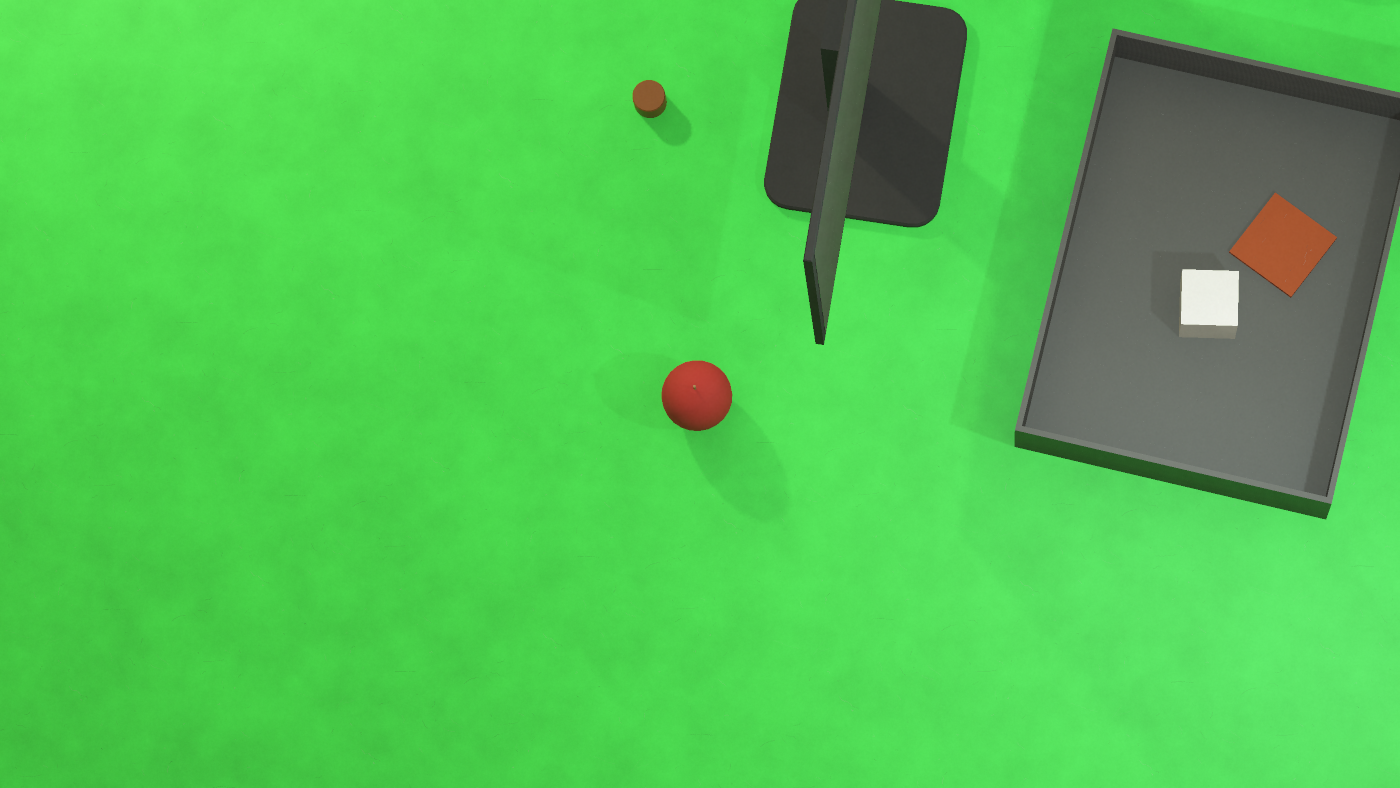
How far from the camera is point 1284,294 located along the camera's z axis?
15.106 feet

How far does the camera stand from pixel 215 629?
180.94 inches

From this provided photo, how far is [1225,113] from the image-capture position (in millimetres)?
4646

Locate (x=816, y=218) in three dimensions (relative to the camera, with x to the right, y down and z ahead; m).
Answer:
(0.101, -0.153, 4.223)

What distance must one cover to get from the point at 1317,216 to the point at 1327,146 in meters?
0.070

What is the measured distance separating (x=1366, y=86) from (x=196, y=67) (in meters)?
1.126

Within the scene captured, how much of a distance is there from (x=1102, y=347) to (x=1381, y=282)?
27.1 centimetres

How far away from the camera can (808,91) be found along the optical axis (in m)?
4.667

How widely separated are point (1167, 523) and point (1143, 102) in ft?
1.347

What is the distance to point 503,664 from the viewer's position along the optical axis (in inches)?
180.02

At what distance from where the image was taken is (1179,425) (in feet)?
15.034

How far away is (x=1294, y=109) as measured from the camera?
464.3cm

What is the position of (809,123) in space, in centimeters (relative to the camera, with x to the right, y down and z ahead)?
(10.5, -25.9, 466.0)

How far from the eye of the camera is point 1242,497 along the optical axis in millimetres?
4555
